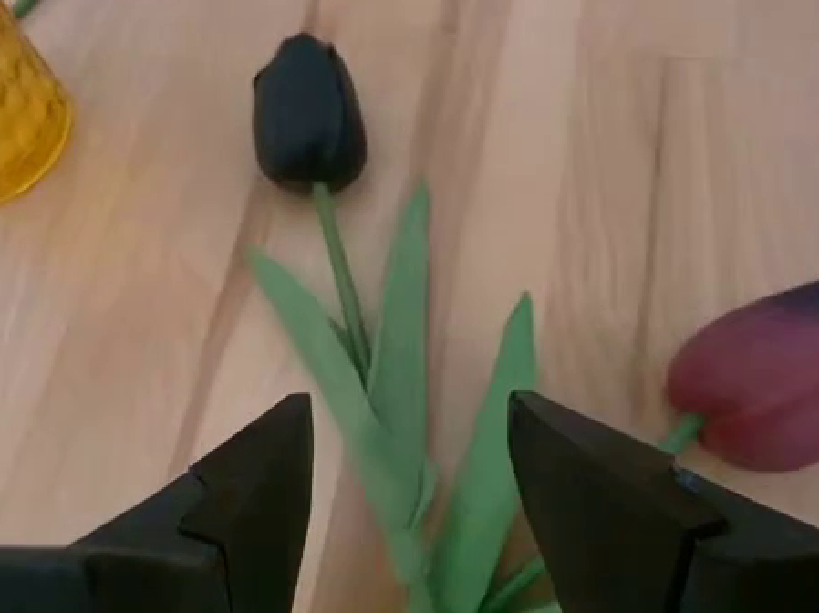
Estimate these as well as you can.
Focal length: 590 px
To avoid crossing, the arm entering from the image's left edge should take which object, the near-black tulip at (307, 110) or the maroon tulip at (799, 369)?
the near-black tulip

If the maroon tulip at (799, 369) were pushed sideways toward the image's middle, would it go left or right?
left

In a coordinate system for this image where y increases upward, would the near-black tulip at (307, 110) get a higher y value than the maroon tulip at (799, 369)?
yes

